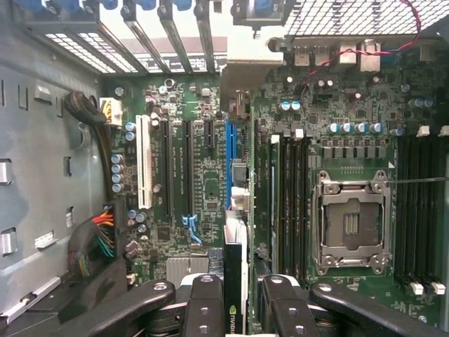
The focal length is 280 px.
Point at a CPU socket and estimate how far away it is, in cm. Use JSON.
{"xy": [351, 219], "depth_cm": 26.6}
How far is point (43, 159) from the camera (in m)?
0.18
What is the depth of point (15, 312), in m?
0.15
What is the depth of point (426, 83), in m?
0.26
